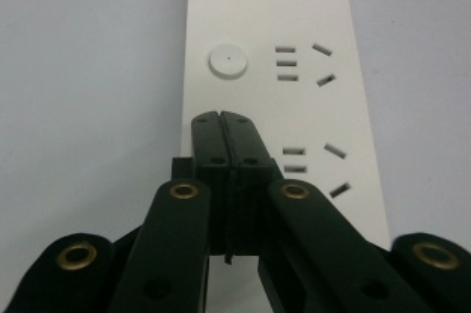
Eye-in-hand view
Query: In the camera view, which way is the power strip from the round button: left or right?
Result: right
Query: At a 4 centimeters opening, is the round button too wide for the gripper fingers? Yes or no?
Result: No
